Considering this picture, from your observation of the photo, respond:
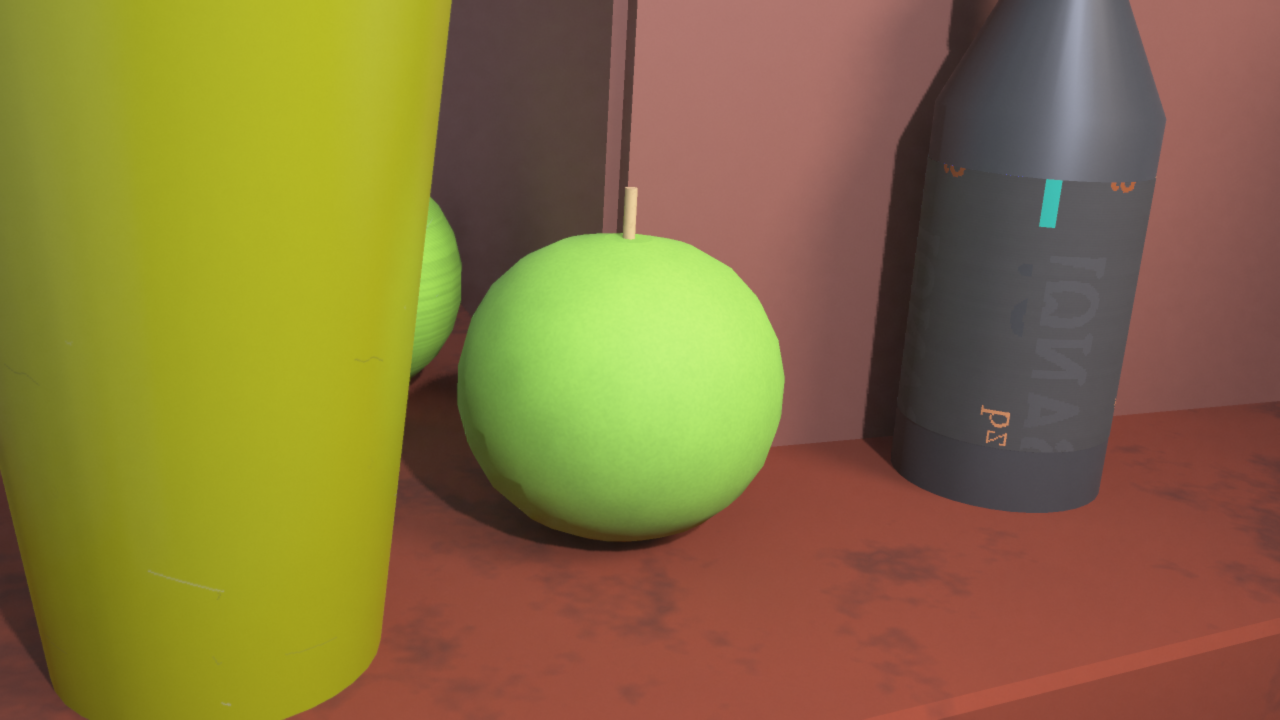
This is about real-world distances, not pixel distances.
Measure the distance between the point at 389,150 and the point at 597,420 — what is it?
7.2cm

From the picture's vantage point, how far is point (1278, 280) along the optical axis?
35.6 centimetres

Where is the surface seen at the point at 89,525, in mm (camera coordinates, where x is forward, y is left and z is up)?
(166, 76, -23)

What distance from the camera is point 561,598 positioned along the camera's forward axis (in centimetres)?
22.6

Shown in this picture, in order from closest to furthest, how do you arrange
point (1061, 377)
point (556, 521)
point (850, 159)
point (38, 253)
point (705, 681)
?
point (38, 253)
point (705, 681)
point (556, 521)
point (1061, 377)
point (850, 159)

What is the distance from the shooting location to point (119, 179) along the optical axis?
14.6cm

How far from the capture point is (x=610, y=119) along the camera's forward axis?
10.78 inches

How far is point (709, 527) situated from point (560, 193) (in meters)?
0.101

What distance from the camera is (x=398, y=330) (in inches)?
7.09

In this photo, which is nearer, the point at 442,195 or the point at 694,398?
the point at 694,398

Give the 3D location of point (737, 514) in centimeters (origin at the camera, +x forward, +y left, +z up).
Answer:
(26.7, -2.2, -3.4)

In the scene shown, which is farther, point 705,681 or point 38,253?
point 705,681

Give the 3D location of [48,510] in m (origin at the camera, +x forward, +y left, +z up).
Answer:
(0.168, 0.083, -0.021)

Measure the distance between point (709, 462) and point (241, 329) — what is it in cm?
9.7

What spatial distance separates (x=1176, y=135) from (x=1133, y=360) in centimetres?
6.4

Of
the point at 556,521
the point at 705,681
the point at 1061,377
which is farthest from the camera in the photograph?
the point at 1061,377

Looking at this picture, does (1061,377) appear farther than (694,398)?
Yes

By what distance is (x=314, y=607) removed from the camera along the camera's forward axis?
181 mm

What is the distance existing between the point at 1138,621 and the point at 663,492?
0.311 feet

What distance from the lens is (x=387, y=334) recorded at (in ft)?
0.580

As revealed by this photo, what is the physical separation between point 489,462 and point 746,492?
0.234 feet

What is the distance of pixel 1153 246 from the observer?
1.098 ft

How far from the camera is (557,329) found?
22.1 centimetres
